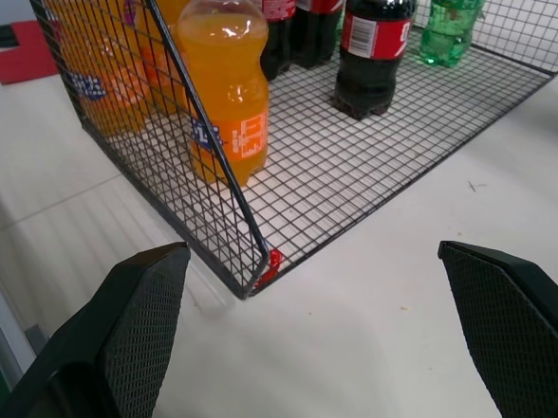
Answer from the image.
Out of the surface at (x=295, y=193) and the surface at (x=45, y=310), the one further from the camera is the surface at (x=295, y=193).
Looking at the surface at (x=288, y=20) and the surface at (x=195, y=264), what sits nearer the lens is the surface at (x=195, y=264).
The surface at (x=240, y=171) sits 28.3 cm from the camera.
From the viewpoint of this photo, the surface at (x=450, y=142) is 34.4 cm away.
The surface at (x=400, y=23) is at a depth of 31.5 cm.
